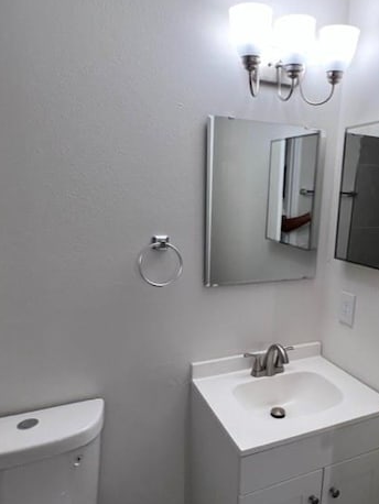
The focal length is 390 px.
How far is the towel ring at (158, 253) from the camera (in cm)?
132.9
